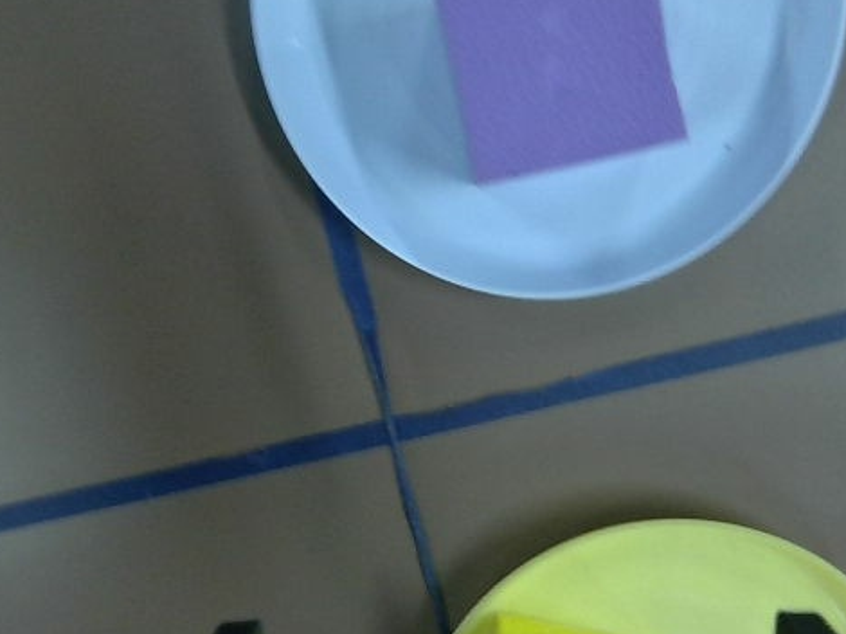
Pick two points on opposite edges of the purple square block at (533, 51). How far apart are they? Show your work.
Actual size ≈ 5.7 cm
Edge pixels: (450, 70), (661, 23)
Size in the image = √((661 − 450)² + (70 − 23)²) = 216 px
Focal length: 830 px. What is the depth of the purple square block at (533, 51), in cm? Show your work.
Distance from the camera = focal length × actual size ÷ size in the image = 830 × 5.7 ÷ 216 = 21.9 cm
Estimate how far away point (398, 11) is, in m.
0.28
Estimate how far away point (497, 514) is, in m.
0.31
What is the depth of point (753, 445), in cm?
30.4
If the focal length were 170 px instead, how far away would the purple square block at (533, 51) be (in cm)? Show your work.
Distance from the camera = focal length × actual size ÷ size in the image = 170 × 5.7 ÷ 216 = 4.5 cm
